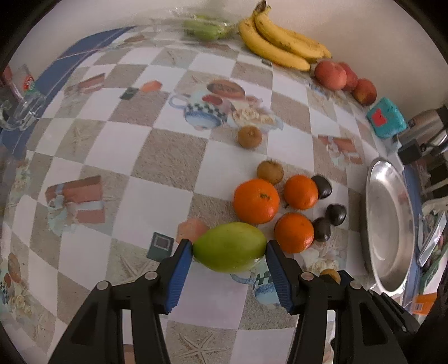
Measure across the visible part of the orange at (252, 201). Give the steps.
Physical span ~ 3.9 cm
Endpoints: (233, 201), (279, 201)
Span in the image = 279 - 233 = 46 px
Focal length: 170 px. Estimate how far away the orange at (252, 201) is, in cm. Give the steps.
Depth = focal length * physical span / span in the image = 170 * 3.9 / 46 = 14.4 cm
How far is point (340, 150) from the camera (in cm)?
21.9
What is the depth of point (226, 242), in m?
0.11
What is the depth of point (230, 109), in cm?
19.4
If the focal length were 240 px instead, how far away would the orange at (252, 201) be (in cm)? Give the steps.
Depth = focal length * physical span / span in the image = 240 * 3.9 / 46 = 20.3 cm
